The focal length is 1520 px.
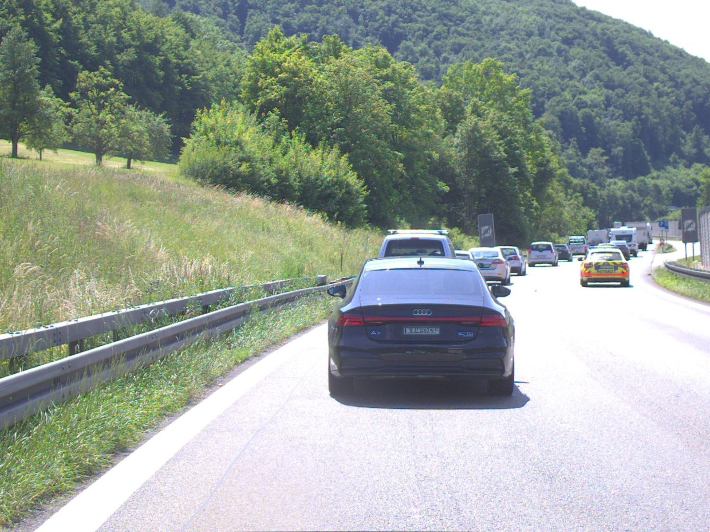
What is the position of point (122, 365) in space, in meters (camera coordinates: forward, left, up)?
(13.09, 2.01, -0.85)

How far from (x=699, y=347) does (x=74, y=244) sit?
37.7ft

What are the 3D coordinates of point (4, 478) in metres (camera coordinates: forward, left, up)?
(7.90, 1.82, -1.10)

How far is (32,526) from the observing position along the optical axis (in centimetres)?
830

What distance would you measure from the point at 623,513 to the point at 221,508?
7.68ft

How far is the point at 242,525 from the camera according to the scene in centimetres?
857

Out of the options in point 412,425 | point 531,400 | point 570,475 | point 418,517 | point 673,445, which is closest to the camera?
point 418,517

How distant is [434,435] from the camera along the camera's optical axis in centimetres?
1244

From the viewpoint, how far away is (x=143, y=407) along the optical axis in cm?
1151

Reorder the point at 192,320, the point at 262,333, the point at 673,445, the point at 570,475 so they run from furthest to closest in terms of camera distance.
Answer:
the point at 262,333, the point at 192,320, the point at 673,445, the point at 570,475

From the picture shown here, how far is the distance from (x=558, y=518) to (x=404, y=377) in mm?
5507

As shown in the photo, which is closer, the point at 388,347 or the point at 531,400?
the point at 388,347

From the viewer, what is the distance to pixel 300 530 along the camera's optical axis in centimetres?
822

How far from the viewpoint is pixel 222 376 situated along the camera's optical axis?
16.4 m

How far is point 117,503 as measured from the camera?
9034mm

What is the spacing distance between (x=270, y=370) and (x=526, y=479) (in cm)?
888

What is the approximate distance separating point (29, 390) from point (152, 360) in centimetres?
322

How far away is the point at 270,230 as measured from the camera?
56453mm

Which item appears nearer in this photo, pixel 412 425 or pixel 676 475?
pixel 676 475

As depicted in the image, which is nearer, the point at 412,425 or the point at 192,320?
the point at 412,425

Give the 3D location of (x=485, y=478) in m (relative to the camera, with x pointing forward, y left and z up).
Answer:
(10.15, -0.87, -1.41)

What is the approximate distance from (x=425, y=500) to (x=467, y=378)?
504cm

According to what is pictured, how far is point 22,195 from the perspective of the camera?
3281cm
